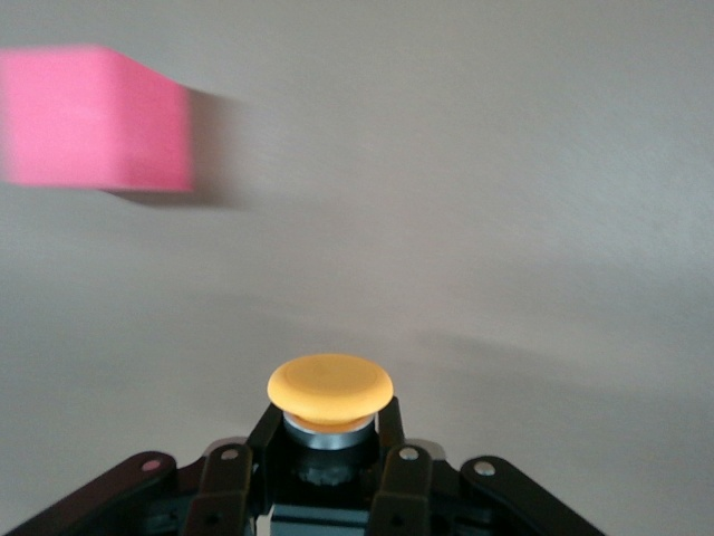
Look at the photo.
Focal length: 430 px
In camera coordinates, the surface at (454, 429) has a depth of 25 cm.
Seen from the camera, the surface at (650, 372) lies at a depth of 22 cm.
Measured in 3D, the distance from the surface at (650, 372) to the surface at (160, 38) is 32 cm.
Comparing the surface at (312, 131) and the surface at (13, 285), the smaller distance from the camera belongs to the surface at (312, 131).
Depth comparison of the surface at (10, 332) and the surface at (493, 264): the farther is the surface at (10, 332).
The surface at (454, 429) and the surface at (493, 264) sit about 10 cm from each other.
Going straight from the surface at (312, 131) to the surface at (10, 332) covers 24 cm.
